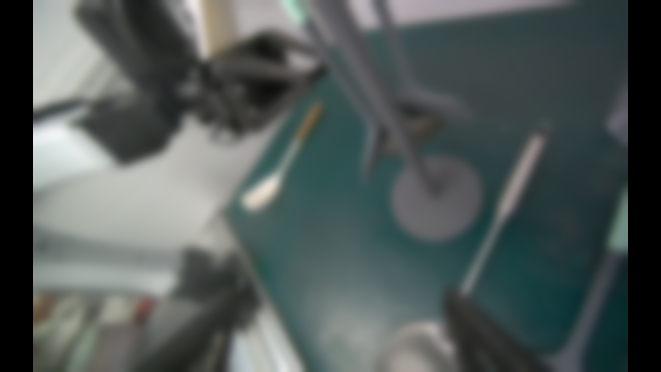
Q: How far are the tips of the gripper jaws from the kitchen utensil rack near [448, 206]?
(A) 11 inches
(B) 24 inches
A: A
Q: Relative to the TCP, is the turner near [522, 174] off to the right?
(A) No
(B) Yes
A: B
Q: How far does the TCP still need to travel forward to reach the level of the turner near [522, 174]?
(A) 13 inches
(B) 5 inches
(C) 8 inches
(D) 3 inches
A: C
